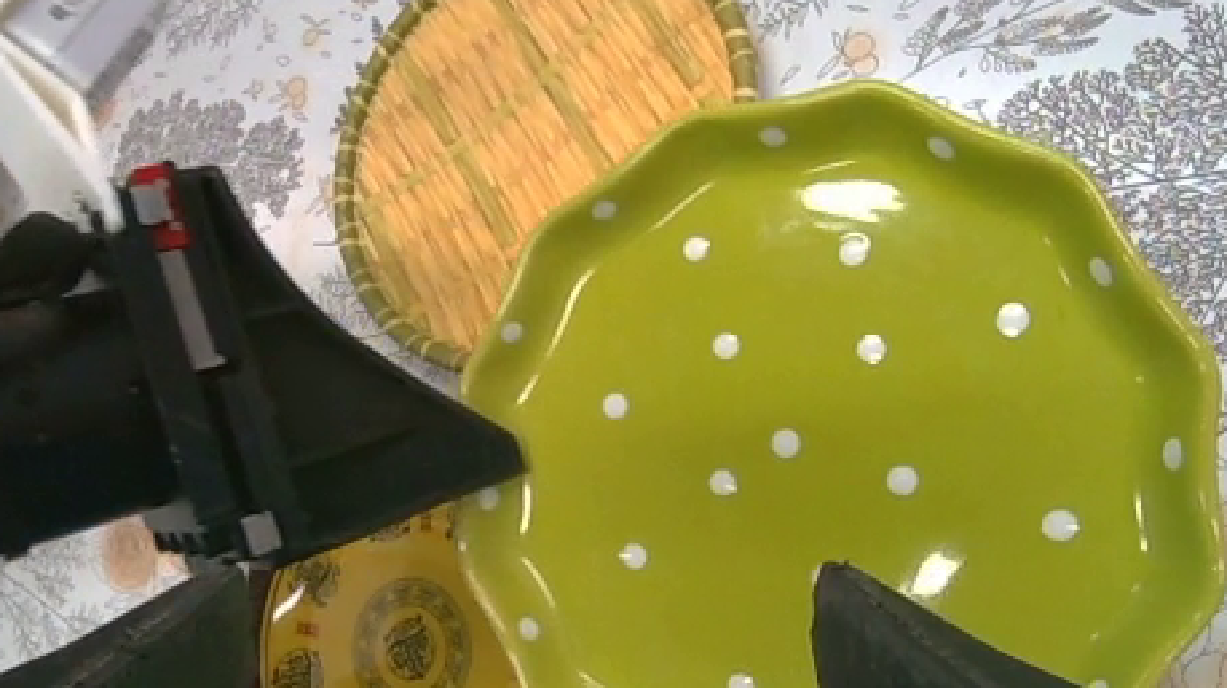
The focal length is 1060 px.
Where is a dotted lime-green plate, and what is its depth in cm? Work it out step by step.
Pixel: (855, 327)
Edge pixels: (499, 632), (1159, 281)
Size in pixels = √((1159 - 499)² + (632 - 281)²) = 748 px
Actual size ≈ 18.7 cm
Distance = focal length · actual size / size in pixels = 1060 · 18.7 / 748 = 26.5 cm
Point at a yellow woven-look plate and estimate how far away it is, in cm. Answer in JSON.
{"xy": [577, 33], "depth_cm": 39.6}
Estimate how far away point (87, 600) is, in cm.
50.5
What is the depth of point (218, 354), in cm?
24.3
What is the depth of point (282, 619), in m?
0.43
